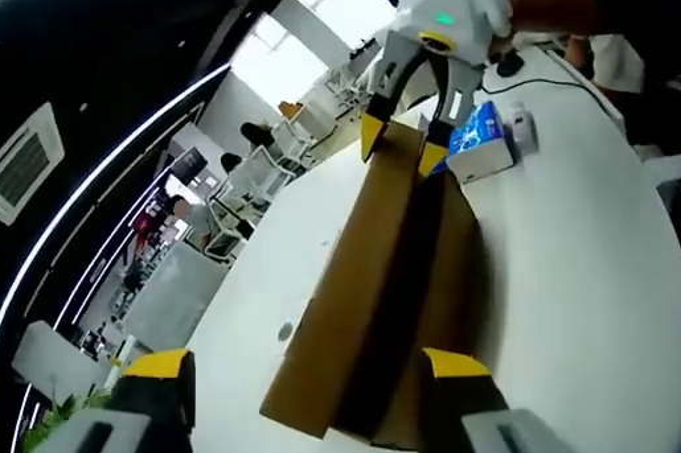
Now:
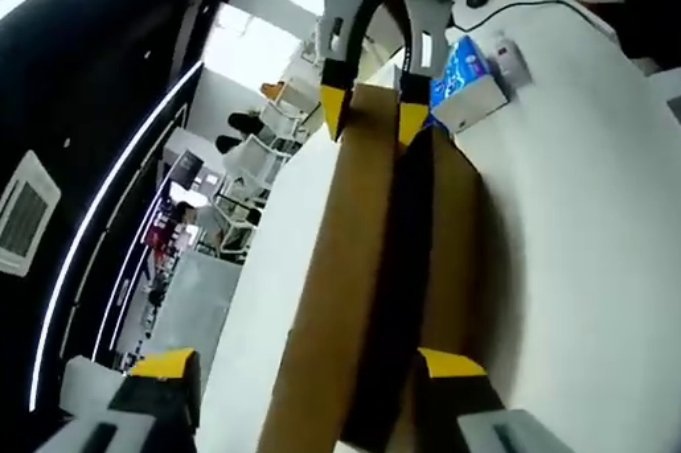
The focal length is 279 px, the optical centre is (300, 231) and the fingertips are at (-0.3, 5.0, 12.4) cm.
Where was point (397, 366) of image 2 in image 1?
[393, 362]
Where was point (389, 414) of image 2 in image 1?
[381, 403]
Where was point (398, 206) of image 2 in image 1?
[410, 226]
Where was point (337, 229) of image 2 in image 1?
[356, 235]
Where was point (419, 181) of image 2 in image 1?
[429, 214]
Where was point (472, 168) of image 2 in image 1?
[472, 213]
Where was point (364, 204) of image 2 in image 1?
[380, 219]
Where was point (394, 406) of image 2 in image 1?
[387, 396]
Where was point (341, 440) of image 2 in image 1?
[333, 426]
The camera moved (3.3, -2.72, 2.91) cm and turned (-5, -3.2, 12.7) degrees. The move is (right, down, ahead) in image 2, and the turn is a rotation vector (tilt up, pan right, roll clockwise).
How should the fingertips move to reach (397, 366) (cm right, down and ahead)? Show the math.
Match in image 1: (393, 362)
Lens distortion: too large to triangulate
Depth: about 16.3 cm
Right of the camera: about 6.5 cm
Down from the camera: about 9.0 cm
From the fingertips = (right, down, depth) - fingertips = (6.5, 9.0, 16.3) - (-0.3, 5.0, 12.4) = (6.8, 4.0, 3.9) cm
Would closing now pinch that exact spot? no
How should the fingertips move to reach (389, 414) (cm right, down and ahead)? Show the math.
Match in image 1: (381, 403)
Lens distortion: too large to triangulate
Depth: about 14.7 cm
Right of the camera: about 5.8 cm
Down from the camera: about 11.9 cm
From the fingertips = (right, down, depth) - fingertips = (5.8, 11.9, 14.7) - (-0.3, 5.0, 12.4) = (6.1, 6.9, 2.3) cm
Would closing now pinch that exact spot? no
